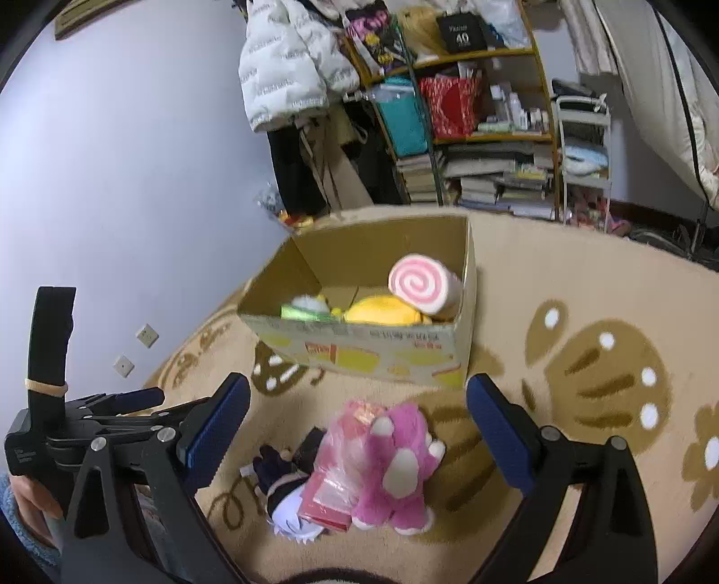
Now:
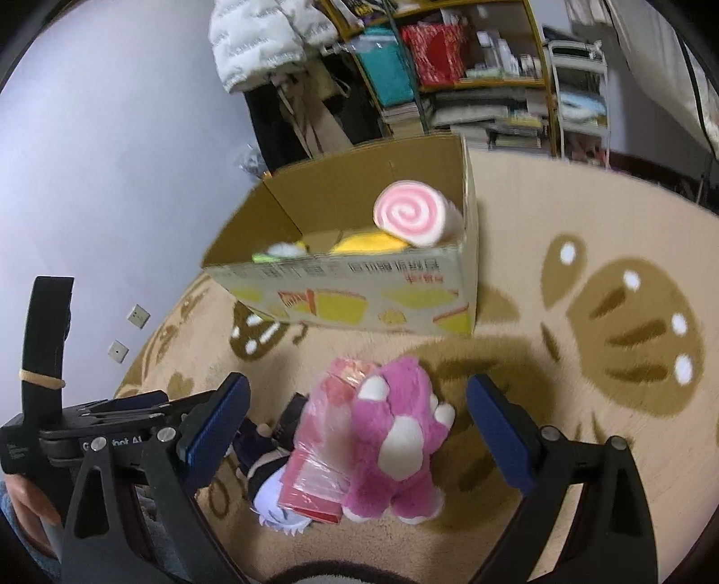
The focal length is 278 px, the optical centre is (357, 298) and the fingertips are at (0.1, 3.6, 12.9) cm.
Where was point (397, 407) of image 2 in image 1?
[399, 441]
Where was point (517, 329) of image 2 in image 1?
[502, 383]
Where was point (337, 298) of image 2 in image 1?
[355, 352]
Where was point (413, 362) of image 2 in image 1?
[414, 407]
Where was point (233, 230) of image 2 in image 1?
[264, 281]
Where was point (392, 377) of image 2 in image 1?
[396, 418]
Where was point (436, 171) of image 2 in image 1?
[443, 247]
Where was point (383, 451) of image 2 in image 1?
[387, 475]
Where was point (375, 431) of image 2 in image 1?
[381, 459]
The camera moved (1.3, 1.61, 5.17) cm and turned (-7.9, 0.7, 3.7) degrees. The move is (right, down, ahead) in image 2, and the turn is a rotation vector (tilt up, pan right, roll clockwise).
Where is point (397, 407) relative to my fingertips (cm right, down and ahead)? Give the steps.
In image 1: (399, 441)
Lens distortion: too large to triangulate
Depth ~ 16.7 cm
Right of the camera ~ 2.5 cm
Down from the camera ~ 7.0 cm
From the fingertips = (right, down, depth) - fingertips = (2.5, 7.0, 16.7) - (0.1, 3.6, 12.9) = (2.4, 3.4, 3.8) cm
Would closing now pinch that exact spot? no
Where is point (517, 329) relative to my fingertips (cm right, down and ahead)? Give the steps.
In image 1: (502, 383)
Lens distortion: too large to triangulate
Depth ~ 20.3 cm
Right of the camera ~ 13.3 cm
Down from the camera ~ 2.6 cm
From the fingertips = (right, down, depth) - fingertips = (13.3, 2.6, 20.3) - (0.1, 3.6, 12.9) = (13.2, -1.0, 7.4) cm
Would closing now pinch that exact spot? no
